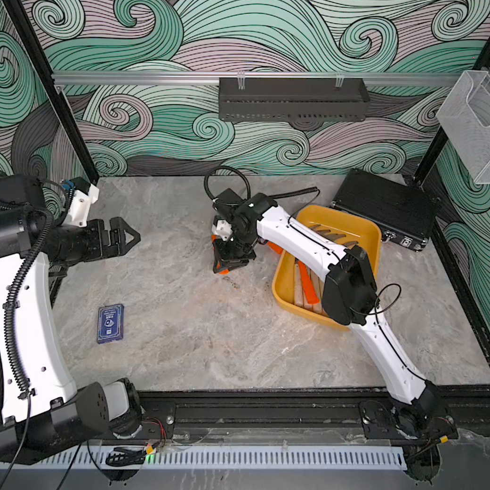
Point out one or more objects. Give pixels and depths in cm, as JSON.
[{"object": "black aluminium carrying case", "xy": [395, 201], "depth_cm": 110.2}, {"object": "blue playing card box", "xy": [110, 318], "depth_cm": 88.0}, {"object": "white slotted cable duct", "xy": [52, 460], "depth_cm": 42.9}]
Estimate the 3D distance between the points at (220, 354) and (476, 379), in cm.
61.2
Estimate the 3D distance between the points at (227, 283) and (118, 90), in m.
0.65
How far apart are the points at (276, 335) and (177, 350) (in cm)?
25.2
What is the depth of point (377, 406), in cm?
76.0
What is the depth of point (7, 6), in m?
0.81
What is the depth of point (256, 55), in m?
0.92
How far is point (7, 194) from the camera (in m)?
0.48
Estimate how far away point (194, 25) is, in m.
0.88
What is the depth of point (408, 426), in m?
0.66
